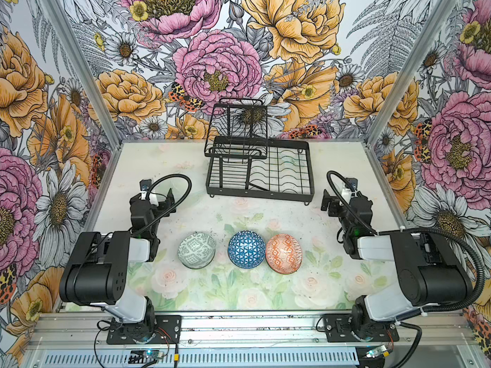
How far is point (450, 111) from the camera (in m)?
0.827
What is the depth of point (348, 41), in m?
0.932
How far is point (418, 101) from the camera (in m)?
0.962
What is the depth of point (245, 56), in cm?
97.3
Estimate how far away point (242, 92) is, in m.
1.087
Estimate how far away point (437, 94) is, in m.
0.882
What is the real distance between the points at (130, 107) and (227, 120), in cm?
42.3
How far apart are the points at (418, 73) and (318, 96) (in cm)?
35.1
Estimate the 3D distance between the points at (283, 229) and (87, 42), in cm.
95.0
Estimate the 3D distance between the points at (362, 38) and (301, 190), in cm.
58.1
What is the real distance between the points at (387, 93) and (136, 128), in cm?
109.1
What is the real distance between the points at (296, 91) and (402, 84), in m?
0.395
